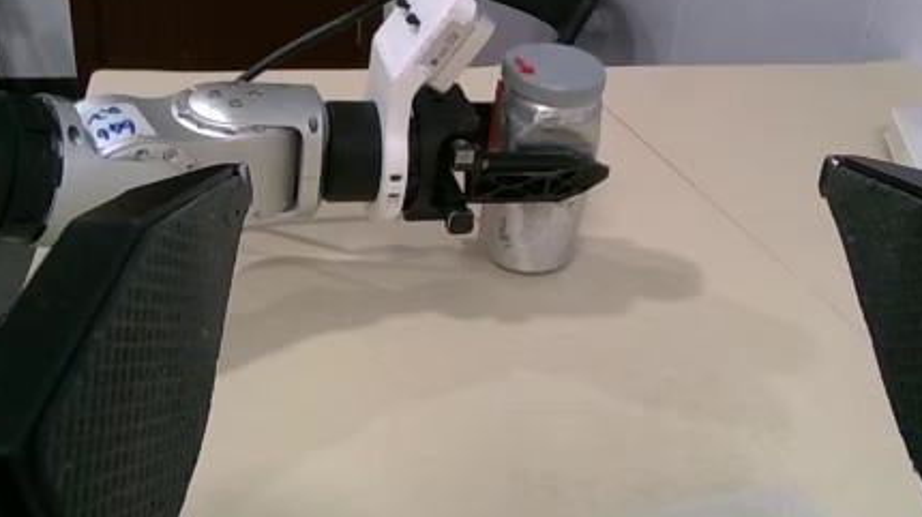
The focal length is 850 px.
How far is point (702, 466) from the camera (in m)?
0.347
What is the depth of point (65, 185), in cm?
31.5
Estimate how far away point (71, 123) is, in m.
0.323
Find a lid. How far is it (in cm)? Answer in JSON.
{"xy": [554, 76], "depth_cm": 40.9}
